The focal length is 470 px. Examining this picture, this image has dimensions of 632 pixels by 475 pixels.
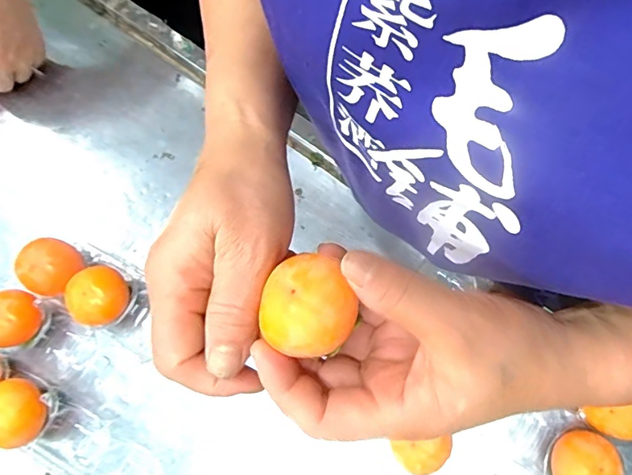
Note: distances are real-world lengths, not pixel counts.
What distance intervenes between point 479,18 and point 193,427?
1.218ft

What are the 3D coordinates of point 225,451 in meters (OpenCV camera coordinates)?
(-0.072, 0.174, 0.390)

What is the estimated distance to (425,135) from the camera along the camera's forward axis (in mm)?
194

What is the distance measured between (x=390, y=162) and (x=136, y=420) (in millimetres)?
316

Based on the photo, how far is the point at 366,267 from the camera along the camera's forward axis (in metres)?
0.201

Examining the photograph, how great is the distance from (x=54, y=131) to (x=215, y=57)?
32.8 centimetres

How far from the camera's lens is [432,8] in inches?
6.12

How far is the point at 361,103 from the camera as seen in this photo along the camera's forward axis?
0.207 m

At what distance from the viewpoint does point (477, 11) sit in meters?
0.147

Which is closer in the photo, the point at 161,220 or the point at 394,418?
the point at 394,418

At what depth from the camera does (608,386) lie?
19.4 centimetres

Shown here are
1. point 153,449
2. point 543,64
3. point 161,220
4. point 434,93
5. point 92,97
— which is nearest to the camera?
point 543,64

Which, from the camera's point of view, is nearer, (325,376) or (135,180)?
(325,376)

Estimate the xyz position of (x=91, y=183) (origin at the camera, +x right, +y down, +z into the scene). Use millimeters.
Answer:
(-211, -51, 488)

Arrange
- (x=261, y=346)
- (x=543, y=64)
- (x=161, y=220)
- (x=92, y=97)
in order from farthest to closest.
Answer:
(x=92, y=97), (x=161, y=220), (x=261, y=346), (x=543, y=64)

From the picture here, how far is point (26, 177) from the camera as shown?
1.662ft

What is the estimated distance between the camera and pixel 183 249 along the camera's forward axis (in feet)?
0.717

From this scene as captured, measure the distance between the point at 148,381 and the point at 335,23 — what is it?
1.129ft

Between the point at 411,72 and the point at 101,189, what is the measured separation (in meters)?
0.385

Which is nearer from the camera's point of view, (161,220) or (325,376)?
(325,376)

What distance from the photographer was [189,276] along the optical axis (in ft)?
0.715

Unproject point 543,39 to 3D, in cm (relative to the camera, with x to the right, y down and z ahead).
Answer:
(7.3, -6.4, 14.3)

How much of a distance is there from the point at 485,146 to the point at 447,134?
0.017 metres
